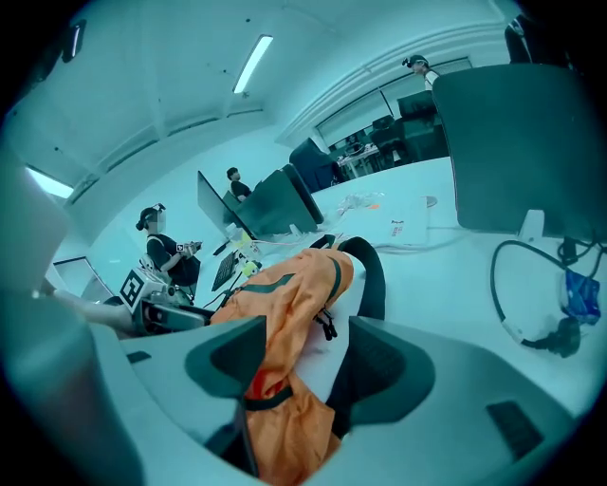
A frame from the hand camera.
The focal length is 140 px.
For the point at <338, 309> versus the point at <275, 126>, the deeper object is the point at <275, 126>.
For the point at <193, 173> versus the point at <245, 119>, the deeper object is the point at <245, 119>.
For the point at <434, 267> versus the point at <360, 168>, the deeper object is the point at <360, 168>.
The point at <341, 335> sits 0.18 m from the camera.
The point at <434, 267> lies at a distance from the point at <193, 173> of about 3.30 m.
